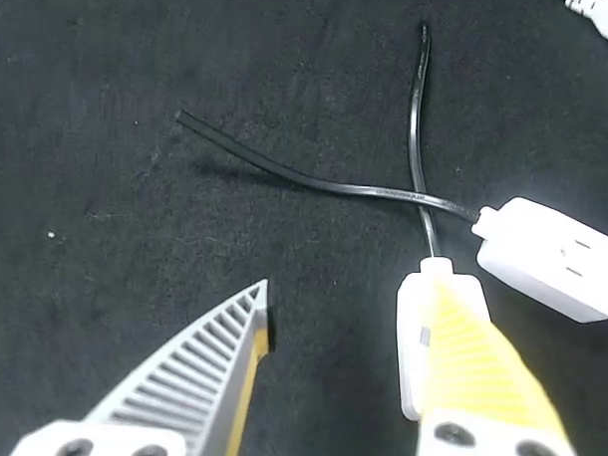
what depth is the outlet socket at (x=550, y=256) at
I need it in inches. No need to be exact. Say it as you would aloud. Seven inches
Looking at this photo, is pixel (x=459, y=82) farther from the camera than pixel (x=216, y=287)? Yep
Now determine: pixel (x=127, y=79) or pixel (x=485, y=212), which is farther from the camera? Pixel (x=127, y=79)
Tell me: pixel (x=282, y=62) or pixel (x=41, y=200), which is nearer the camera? Pixel (x=41, y=200)
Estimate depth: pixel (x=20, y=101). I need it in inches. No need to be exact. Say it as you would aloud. Eight inches
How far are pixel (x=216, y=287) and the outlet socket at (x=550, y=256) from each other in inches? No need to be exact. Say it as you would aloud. Five inches
